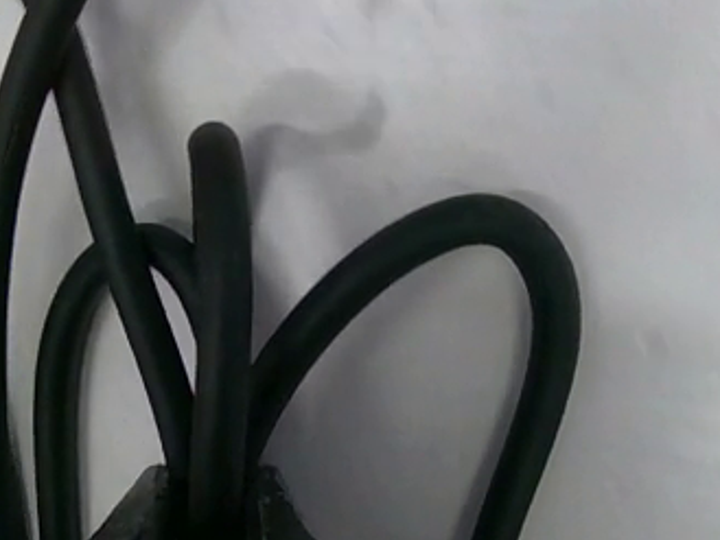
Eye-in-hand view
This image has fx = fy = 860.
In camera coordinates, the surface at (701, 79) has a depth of 11.7 cm.
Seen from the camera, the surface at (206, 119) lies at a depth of 13.6 cm.
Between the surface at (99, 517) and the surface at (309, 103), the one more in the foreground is the surface at (309, 103).
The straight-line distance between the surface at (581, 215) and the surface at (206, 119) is 5.9 cm.
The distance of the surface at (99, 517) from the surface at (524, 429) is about 8.5 cm.
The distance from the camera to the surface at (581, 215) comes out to 12.5 cm.
